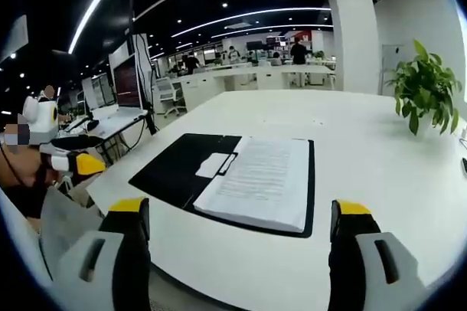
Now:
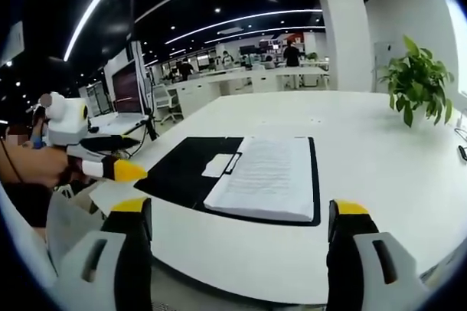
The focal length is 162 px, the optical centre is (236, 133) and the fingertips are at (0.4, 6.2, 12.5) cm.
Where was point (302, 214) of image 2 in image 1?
[292, 225]
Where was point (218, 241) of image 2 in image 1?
[206, 246]
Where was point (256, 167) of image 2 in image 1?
[250, 169]
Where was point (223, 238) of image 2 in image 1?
[211, 243]
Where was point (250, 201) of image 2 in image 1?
[241, 206]
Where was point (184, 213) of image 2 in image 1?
[177, 214]
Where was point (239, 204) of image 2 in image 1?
[230, 209]
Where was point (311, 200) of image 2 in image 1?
[304, 209]
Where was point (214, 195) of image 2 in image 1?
[205, 197]
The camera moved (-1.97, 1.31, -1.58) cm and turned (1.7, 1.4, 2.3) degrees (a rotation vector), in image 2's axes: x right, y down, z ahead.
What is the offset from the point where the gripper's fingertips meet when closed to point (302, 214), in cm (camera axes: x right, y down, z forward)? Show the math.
In image 1: (292, 225)
Lens distortion: too large to triangulate
Depth ≈ 23.7 cm
Right of the camera ≈ 11.3 cm
Down from the camera ≈ 14.0 cm
Offset = (right, down, depth) - fingertips = (11.3, 14.0, 23.7) - (0.4, 6.2, 12.5) = (10.9, 7.8, 11.2) cm
Is that point where the fingertips would close? no
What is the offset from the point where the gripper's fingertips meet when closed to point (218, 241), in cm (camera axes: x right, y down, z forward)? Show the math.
In image 1: (206, 246)
Lens distortion: too large to triangulate
Depth ≈ 23.1 cm
Right of the camera ≈ -3.1 cm
Down from the camera ≈ 18.6 cm
Offset = (right, down, depth) - fingertips = (-3.1, 18.6, 23.1) - (0.4, 6.2, 12.5) = (-3.5, 12.4, 10.6) cm
Is that point where the fingertips would close? no
